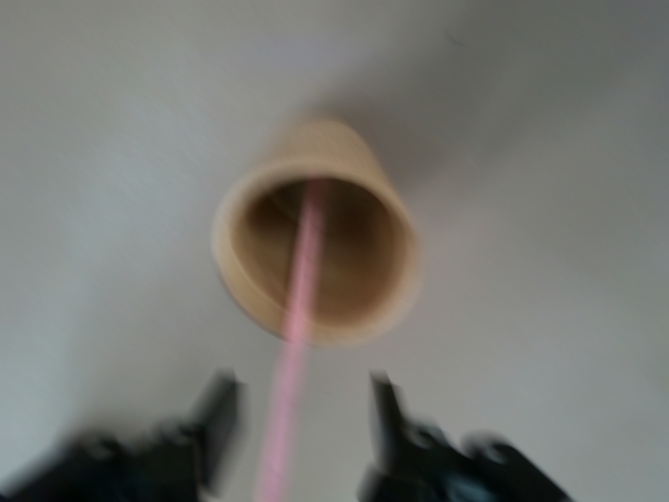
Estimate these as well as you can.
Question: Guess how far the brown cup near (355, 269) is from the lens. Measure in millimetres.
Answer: 217 millimetres

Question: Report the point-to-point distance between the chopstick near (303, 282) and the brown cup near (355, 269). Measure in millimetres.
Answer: 52 millimetres

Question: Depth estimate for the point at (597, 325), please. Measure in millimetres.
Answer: 348 millimetres

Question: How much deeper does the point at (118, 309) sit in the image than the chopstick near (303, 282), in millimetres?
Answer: 145 millimetres

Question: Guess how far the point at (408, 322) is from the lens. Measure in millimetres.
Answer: 336 millimetres

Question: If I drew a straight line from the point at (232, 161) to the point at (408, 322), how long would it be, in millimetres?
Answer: 187 millimetres

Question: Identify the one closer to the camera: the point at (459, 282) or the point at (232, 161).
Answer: The point at (232, 161)

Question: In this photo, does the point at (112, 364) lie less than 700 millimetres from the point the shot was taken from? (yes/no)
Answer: Yes

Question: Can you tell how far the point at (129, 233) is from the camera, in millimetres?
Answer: 289 millimetres

